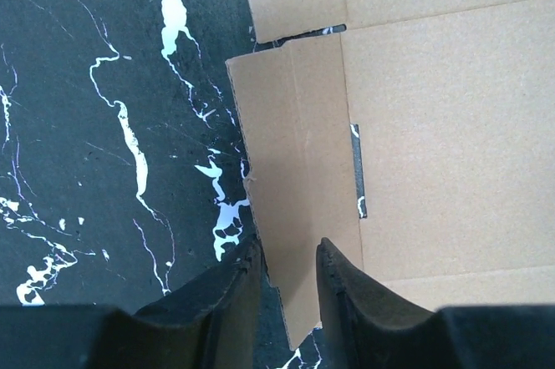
**What depth does the camera see the cardboard located at (493, 91) at in cm? Round it.**
approximately 16 centimeters

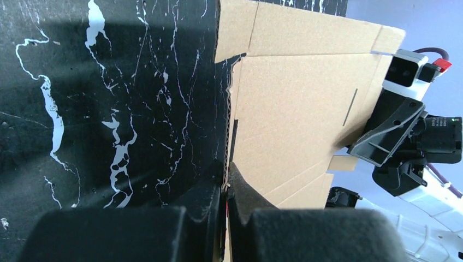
**What depth does the camera see the cardboard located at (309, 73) at in cm? Round it.**
approximately 20 centimeters

